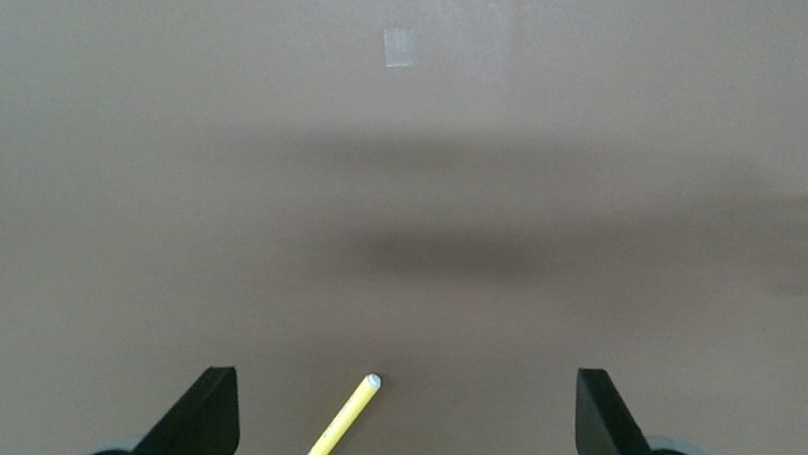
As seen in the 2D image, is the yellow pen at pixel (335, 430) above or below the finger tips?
below
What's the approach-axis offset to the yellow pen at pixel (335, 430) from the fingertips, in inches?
13.5 inches
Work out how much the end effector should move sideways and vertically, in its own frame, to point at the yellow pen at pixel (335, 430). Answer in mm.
91 millimeters to the left, then 214 millimeters down
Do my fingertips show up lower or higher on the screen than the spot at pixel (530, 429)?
higher
